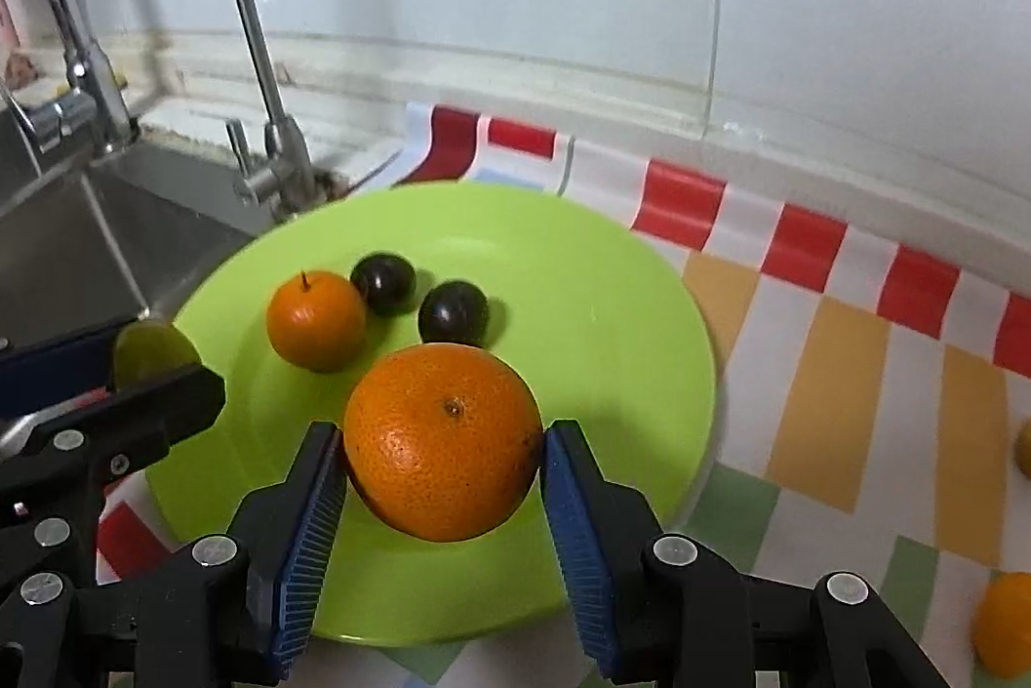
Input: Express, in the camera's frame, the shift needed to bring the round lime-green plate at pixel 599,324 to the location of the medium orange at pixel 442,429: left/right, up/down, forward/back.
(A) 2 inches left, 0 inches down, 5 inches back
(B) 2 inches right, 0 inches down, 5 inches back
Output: A
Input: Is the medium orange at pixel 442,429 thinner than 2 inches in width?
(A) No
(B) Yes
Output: B
